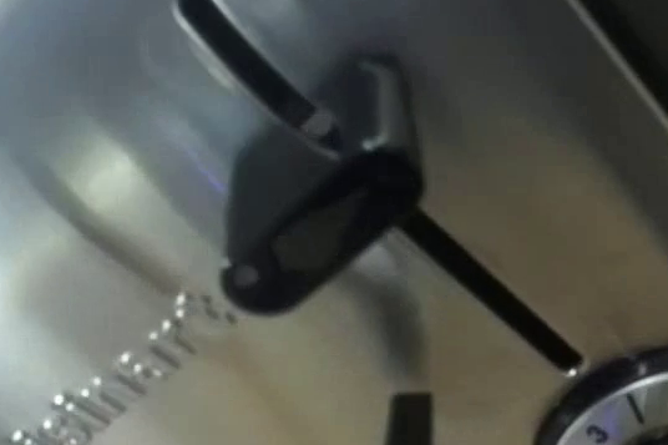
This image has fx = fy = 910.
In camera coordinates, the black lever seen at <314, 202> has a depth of 0.110 metres.
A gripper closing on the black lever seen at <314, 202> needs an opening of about 0.029 metres.
